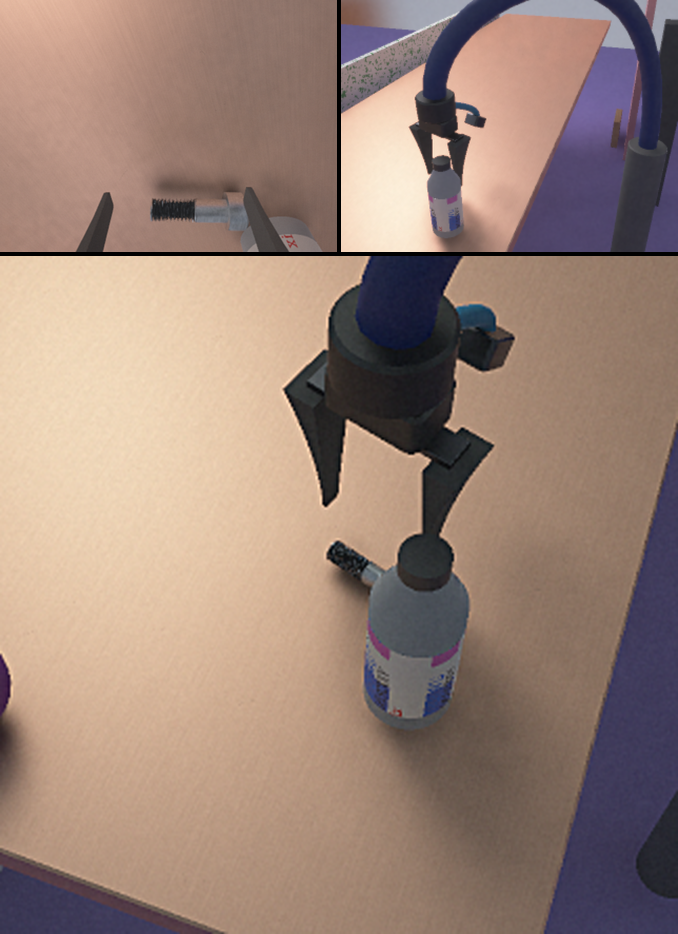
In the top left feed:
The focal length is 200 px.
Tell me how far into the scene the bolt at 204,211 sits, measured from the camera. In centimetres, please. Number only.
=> 13.3
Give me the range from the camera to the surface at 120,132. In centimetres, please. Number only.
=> 12.7
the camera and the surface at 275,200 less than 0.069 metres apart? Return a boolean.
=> false
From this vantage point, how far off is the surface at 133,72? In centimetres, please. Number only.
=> 10.8
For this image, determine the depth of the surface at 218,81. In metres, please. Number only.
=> 0.108
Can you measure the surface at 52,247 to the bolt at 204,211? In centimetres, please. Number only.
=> 15.5
